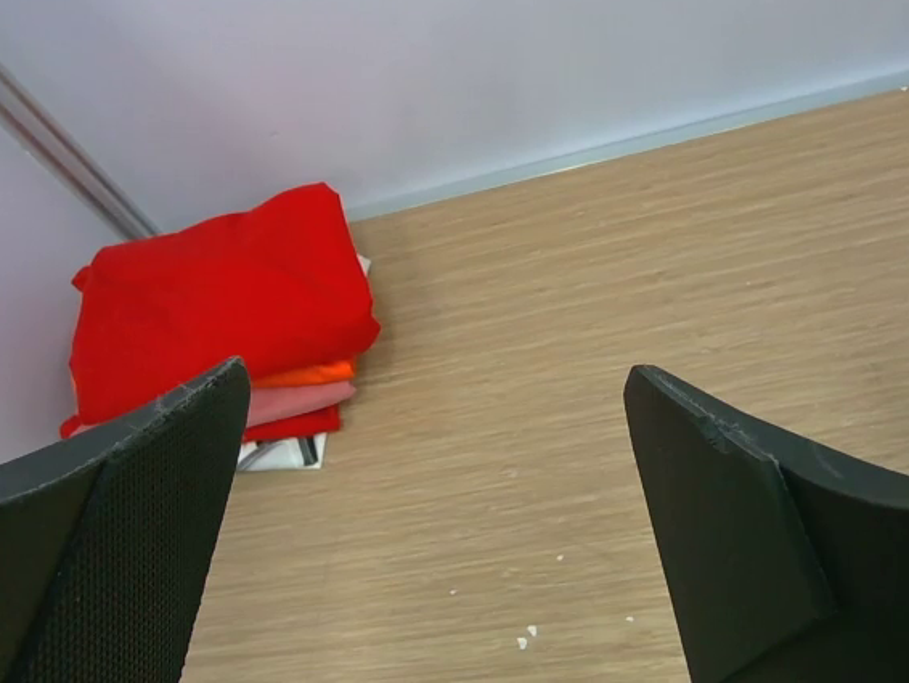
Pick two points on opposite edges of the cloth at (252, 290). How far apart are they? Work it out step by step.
Real size ≈ 23.9 cm
Edges: (74, 337), (360, 263)
Size in pixels = √((360 − 74)² + (337 − 263)²) = 295 px
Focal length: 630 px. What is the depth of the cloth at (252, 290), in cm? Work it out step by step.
Distance = focal length × real size / size in pixels = 630 × 23.9 / 295 = 51.0 cm
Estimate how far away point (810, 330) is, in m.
0.49
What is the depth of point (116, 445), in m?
0.09
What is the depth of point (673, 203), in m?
0.60
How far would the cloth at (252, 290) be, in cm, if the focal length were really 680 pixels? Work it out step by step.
Distance = focal length × real size / size in pixels = 680 × 23.9 / 295 = 55.1 cm
